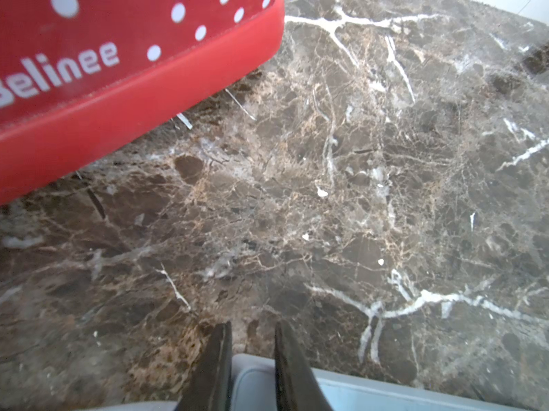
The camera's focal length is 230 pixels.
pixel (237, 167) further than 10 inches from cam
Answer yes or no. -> No
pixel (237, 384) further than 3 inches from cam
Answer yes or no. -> Yes
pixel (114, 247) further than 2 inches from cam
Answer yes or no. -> Yes
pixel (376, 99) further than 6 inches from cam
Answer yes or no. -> Yes
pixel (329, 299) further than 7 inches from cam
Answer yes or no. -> No
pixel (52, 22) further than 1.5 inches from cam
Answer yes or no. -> Yes
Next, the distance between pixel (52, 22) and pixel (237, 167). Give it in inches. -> 3.7 inches
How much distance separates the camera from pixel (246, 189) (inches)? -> 5.5 inches
